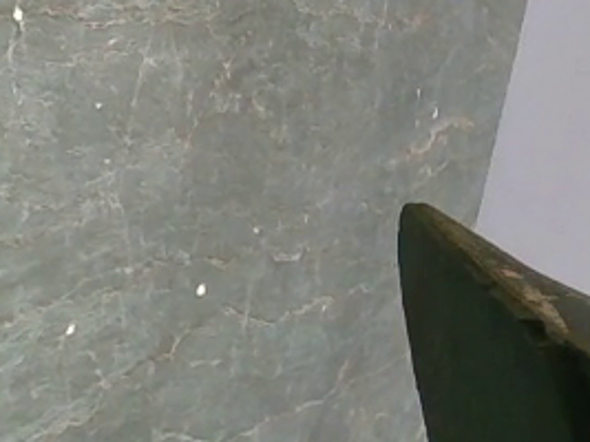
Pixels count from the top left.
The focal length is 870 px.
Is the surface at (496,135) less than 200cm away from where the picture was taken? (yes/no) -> Yes.
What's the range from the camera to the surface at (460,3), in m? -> The depth of the surface at (460,3) is 0.712m.
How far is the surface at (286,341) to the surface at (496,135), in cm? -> The surface at (286,341) and the surface at (496,135) are 40.5cm apart.
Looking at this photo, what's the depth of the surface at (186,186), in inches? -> The camera is separated from the surface at (186,186) by 16.6in.
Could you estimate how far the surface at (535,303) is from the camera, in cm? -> The camera sees the surface at (535,303) at a depth of 10.3cm.
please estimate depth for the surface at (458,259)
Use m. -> The estimated depth of the surface at (458,259) from the camera is 0.119m.
